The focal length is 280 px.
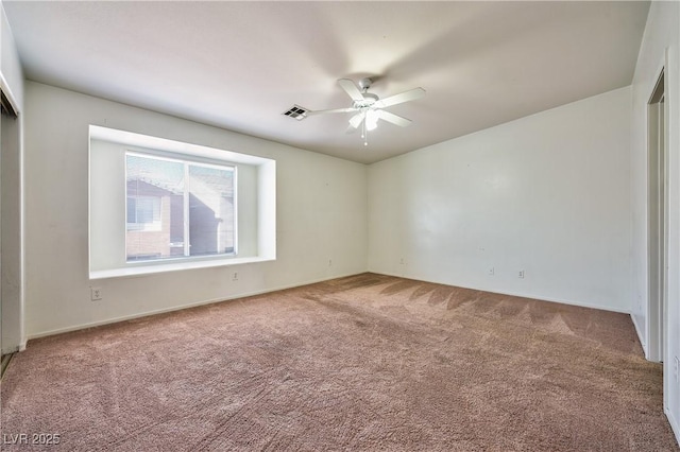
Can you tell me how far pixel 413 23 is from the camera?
2051 millimetres

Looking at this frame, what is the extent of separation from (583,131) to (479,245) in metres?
2.02

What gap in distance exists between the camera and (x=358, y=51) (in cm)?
234

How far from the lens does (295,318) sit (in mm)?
3314

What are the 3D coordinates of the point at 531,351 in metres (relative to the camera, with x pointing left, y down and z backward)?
(-1.67, 1.10, -2.40)

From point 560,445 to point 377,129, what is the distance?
12.7 ft

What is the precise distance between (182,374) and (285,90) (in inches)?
110

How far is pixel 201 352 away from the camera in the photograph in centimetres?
245

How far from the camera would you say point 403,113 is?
3.66 metres

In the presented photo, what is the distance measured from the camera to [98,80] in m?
2.72

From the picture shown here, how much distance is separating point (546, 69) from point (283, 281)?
4.46m

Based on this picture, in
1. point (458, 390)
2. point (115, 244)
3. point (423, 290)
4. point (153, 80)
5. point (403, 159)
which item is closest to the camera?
point (458, 390)

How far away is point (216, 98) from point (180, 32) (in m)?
1.06

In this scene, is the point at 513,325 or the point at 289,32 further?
the point at 513,325

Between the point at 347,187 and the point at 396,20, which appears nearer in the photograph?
the point at 396,20

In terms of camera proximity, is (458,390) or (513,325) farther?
(513,325)

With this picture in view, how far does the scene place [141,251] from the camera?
3951 millimetres

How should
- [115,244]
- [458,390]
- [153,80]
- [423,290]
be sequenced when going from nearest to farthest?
[458,390] < [153,80] < [115,244] < [423,290]

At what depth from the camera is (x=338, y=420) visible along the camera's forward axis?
158 cm

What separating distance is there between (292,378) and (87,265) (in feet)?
8.87

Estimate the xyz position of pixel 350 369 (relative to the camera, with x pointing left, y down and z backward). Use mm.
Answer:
(-78, 1112, -2133)

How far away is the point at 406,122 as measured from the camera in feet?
10.2

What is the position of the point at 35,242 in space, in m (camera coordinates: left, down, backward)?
(3.04, 0.16, -2.76)
